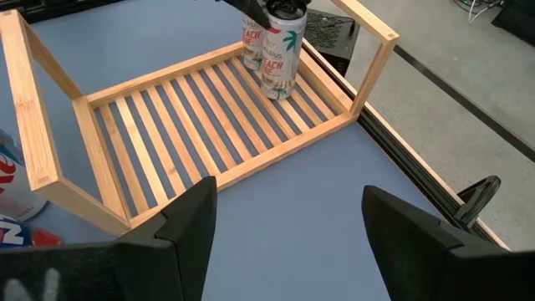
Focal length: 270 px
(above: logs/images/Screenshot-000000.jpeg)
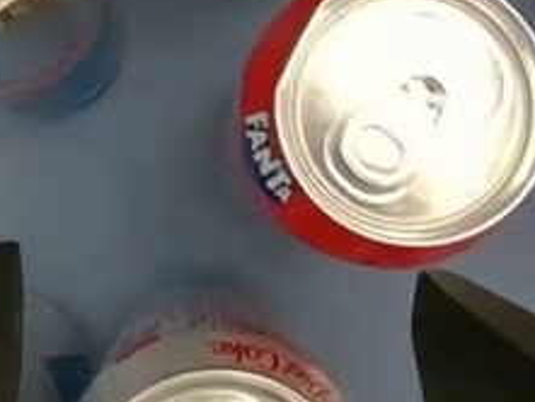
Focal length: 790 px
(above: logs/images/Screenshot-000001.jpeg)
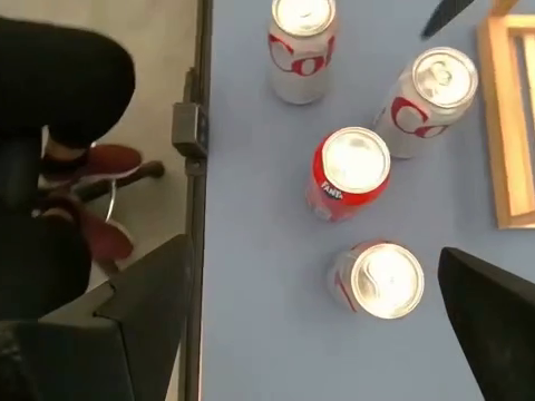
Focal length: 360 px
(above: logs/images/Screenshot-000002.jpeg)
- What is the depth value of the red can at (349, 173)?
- The camera is 26.8 cm from the red can at (349, 173).
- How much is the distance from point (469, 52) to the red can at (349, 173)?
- 27.9 cm
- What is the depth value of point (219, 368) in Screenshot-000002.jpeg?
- The camera is 35.8 cm from point (219, 368) in Screenshot-000002.jpeg.
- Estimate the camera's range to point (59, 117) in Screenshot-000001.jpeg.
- Approximately 26.1 cm.
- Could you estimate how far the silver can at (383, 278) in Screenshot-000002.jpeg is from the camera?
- The depth is 25.9 cm.
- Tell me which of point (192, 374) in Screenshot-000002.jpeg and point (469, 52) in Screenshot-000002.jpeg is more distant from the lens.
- Farther: point (469, 52) in Screenshot-000002.jpeg
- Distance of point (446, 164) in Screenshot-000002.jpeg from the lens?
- I'd say 39.0 cm.
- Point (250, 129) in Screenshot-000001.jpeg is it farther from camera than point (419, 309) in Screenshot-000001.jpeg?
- yes
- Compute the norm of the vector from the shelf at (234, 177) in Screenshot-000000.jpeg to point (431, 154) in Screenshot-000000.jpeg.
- Around 139.0 cm, point to point.
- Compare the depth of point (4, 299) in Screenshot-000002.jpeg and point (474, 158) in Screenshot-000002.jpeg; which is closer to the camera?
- Point (474, 158) in Screenshot-000002.jpeg is closest.
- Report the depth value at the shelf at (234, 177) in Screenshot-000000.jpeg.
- Maybe 37.9 cm.
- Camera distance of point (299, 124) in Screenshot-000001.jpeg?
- The camera is 15.5 cm from point (299, 124) in Screenshot-000001.jpeg.
